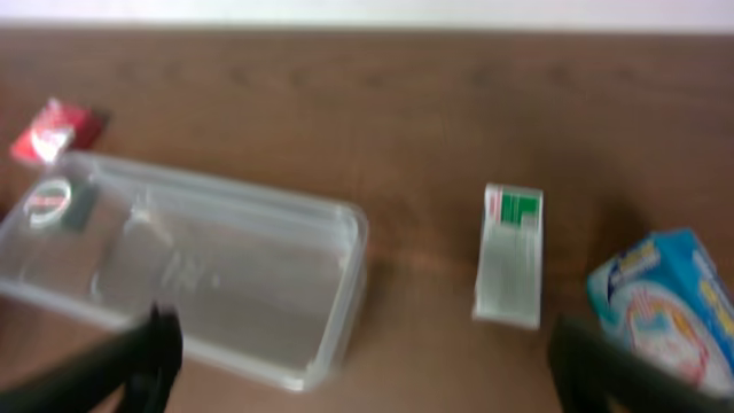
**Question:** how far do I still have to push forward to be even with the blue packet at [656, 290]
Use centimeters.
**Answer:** 12.7

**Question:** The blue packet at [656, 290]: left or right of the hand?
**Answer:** right

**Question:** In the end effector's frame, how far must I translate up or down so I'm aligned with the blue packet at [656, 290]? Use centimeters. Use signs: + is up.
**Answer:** -8.1

